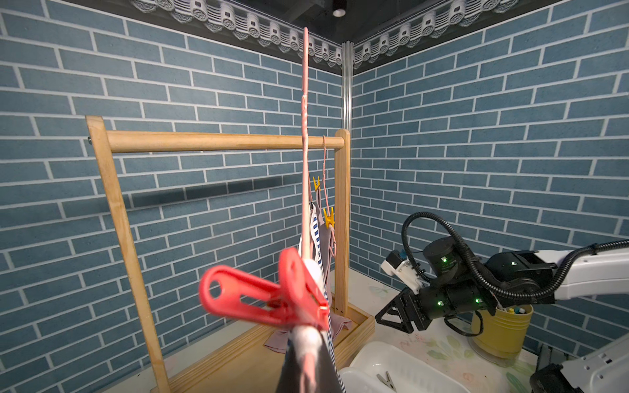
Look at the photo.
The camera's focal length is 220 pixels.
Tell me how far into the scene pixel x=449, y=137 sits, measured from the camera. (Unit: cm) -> About 72.3 cm
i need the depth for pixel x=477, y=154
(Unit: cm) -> About 67.5 cm
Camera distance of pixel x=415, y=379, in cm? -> About 53.3 cm
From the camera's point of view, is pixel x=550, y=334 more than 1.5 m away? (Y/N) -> N
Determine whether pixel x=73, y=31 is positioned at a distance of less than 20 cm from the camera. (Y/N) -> N
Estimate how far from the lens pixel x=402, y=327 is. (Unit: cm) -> About 44.2 cm
